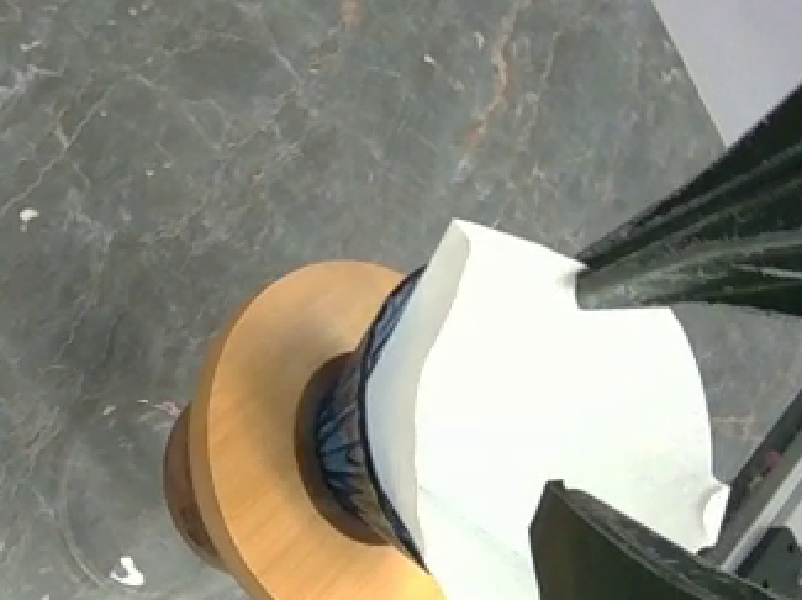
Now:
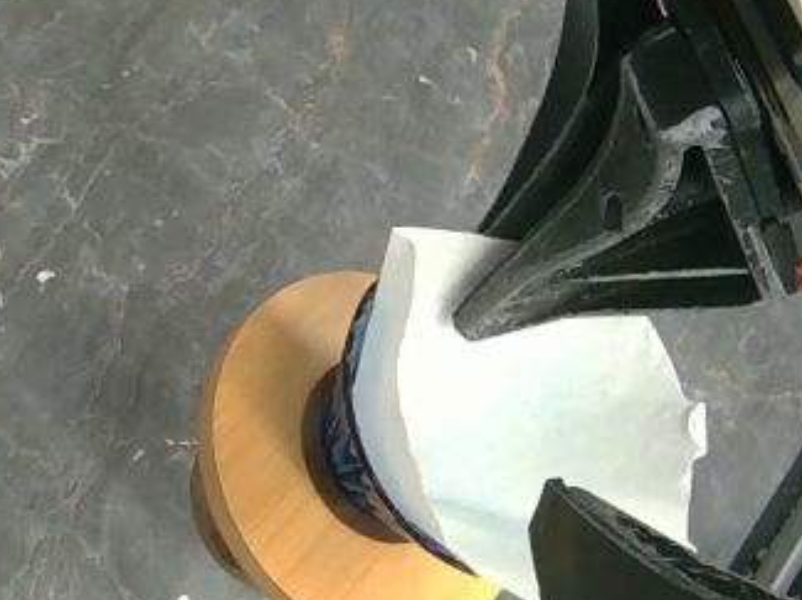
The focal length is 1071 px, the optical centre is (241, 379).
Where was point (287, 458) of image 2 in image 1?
[279, 447]
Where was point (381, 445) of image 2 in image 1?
[387, 447]
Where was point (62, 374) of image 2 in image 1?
[36, 319]
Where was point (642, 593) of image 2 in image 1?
on the gripper
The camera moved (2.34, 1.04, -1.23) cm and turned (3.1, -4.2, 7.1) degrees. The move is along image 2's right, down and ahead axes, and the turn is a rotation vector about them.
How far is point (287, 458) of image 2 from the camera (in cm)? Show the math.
Match in image 1: (279, 447)
Lens distortion: small
Corrected for the turn = (279, 447) rotated by (-3.1, 4.2, -7.1) degrees = (370, 496)
Disparity in x = 370 - 287 = 83 px
Pixels from centre = 370 - 241 = 129 px
Depth = (focal length × move right - pixels from centre × move ahead) / disparity = (1071 × 2.34 - 129 × (-1.23)) / 83 = (2506.14 - (-158.67)) / 83 = 2664.81 / 83 = 32.1 cm
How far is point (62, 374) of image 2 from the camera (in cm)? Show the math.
Match in image 1: (36, 319)
Lens distortion: small
Corrected for the turn = (36, 319) rotated by (-3.1, 4.2, -7.1) degrees = (114, 398)
Disparity in x = 114 - 62 = 52 px
Pixels from centre = 114 - 241 = -127 px
Depth = (focal length × move right - pixels from centre × move ahead) / disparity = (1071 × 2.34 - (-127) × (-1.23)) / 52 = (2506.14 - 156.21) / 52 = 2349.93 / 52 = 45.2 cm
